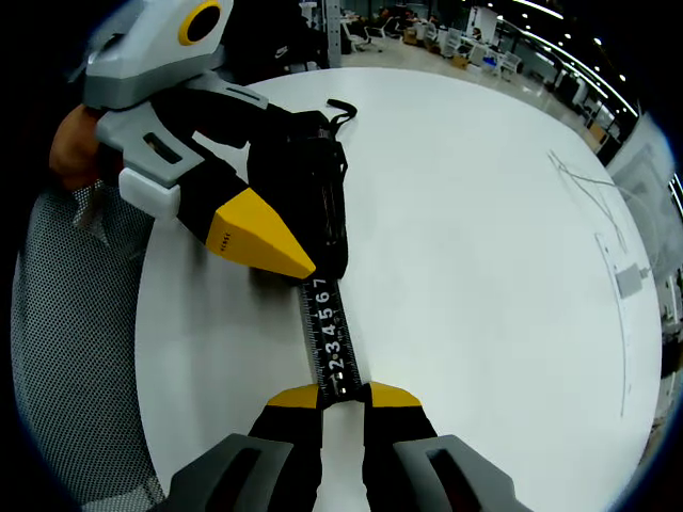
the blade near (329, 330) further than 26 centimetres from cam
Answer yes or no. No.
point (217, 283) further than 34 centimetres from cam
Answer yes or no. No.
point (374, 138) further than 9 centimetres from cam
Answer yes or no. Yes.
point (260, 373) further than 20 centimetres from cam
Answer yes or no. No.
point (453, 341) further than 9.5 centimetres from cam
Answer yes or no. Yes.
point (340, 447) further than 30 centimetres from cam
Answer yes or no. No.
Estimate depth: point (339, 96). I'd estimate 24.8 centimetres.
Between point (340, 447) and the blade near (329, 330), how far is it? About 7.9 centimetres.
